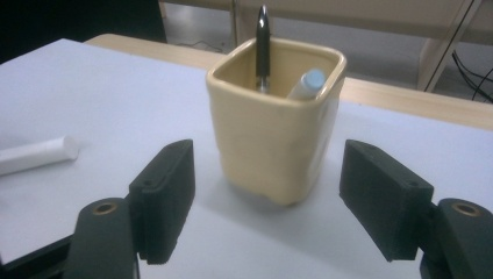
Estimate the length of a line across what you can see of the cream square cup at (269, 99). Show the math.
True size ~ 13.0 cm
Endpoints: (249, 190), (283, 39)
Size in pixels = sqrt((283 - 249)**2 + (190 - 39)**2) = 155 px
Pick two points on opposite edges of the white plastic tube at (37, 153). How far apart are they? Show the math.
True size ~ 2.3 cm
Endpoints: (35, 144), (40, 165)
Size in pixels = sqrt((40 - 35)**2 + (165 - 144)**2) = 22 px
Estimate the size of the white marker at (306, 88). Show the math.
True size ~ 1.9 cm
Endpoints: (299, 99), (320, 70)
Size in pixels = sqrt((320 - 299)**2 + (99 - 70)**2) = 36 px
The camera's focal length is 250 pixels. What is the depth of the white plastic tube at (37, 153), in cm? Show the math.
Depth = focal length * true size / size in pixels = 250 * 2.3 / 22 = 26.1 cm
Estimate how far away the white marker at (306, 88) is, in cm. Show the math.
Depth = focal length * true size / size in pixels = 250 * 1.9 / 36 = 13.2 cm
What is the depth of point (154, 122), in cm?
31.7
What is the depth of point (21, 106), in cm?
35.2
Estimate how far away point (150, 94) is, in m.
0.362
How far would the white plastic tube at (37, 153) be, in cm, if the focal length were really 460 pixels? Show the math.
Depth = focal length * true size / size in pixels = 460 * 2.3 / 22 = 48.1 cm
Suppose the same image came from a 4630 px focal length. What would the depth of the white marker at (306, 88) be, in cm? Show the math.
Depth = focal length * true size / size in pixels = 4630 * 1.9 / 36 = 244.4 cm
